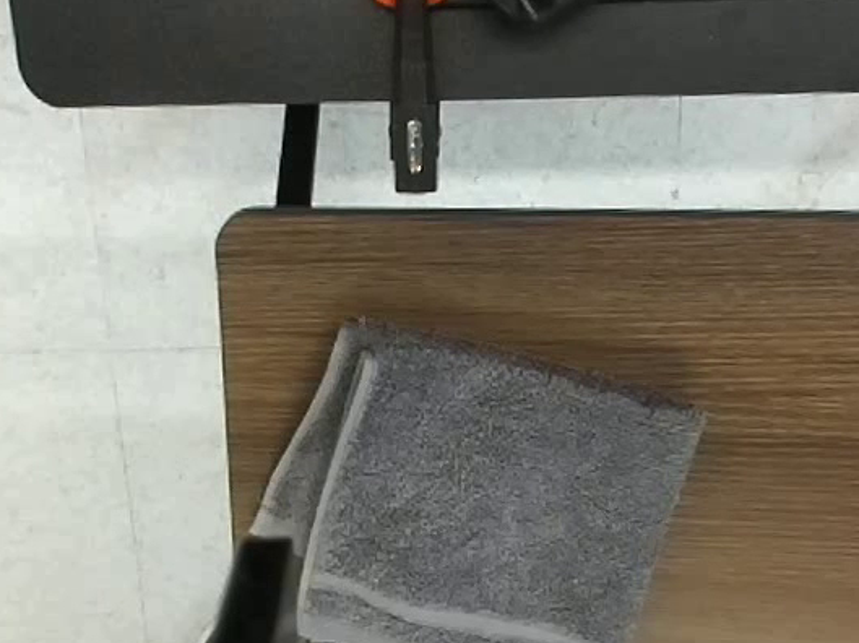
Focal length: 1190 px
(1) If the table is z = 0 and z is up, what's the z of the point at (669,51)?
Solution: approximately 2.9 cm
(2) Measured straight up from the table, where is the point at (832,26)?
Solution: approximately 2.9 cm
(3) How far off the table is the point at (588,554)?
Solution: approximately 4.3 cm
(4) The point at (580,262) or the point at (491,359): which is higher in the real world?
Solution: the point at (491,359)
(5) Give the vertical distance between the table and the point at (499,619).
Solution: approximately 4.0 cm
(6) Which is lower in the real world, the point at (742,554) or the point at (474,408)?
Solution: the point at (742,554)
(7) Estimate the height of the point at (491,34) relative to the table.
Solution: approximately 3.0 cm
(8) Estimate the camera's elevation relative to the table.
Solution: approximately 53.7 cm
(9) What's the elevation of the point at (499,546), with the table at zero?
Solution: approximately 3.8 cm
